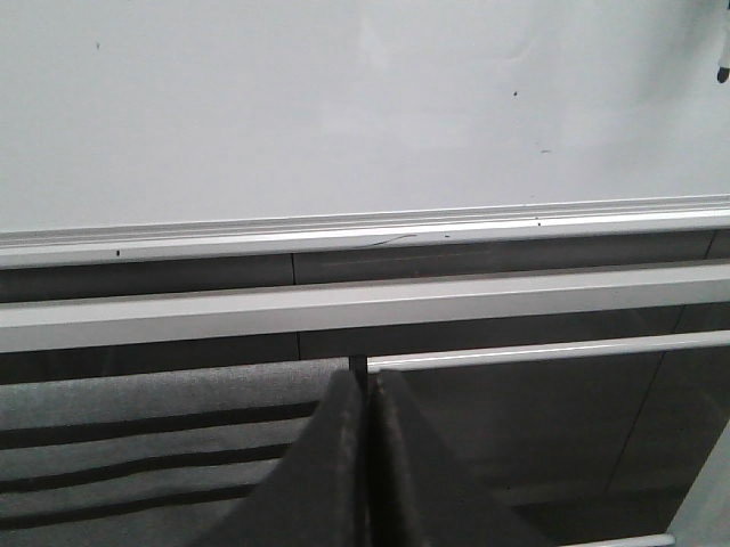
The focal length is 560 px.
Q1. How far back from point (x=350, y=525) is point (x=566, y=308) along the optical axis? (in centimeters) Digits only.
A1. 26.8

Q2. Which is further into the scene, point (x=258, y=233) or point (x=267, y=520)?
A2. point (x=258, y=233)

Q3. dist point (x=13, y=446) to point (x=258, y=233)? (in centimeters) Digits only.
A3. 21.1

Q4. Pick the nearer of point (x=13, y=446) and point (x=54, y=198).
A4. point (x=54, y=198)

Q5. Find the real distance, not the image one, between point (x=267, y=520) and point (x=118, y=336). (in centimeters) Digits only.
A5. 26.9

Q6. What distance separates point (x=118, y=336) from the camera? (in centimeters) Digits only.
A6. 30.3

